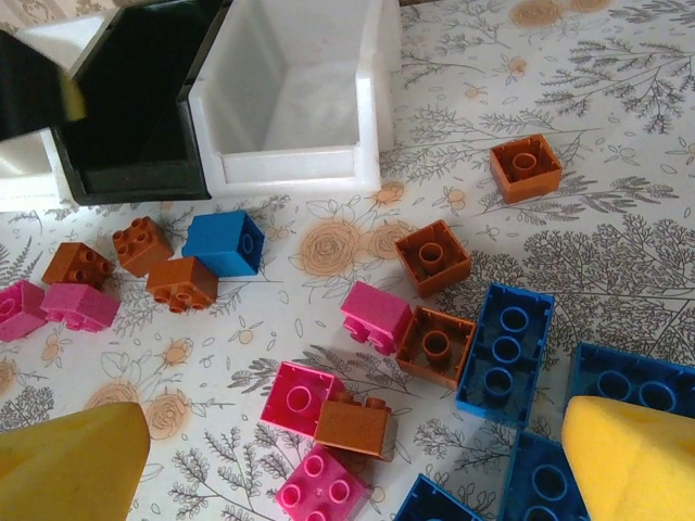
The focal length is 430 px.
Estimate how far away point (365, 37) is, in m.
0.257
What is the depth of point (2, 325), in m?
0.289
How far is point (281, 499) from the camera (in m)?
0.190
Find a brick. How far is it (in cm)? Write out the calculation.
Location: (375, 315)
Opposite edges: (343, 302), (404, 332)
Apparent size = sqrt((404 - 343)^2 + (332 - 302)^2) = 68 px
Real size: about 3.5 cm
Depth = focal length * real size / apparent size = 430 * 3.5 / 68 = 22.1 cm
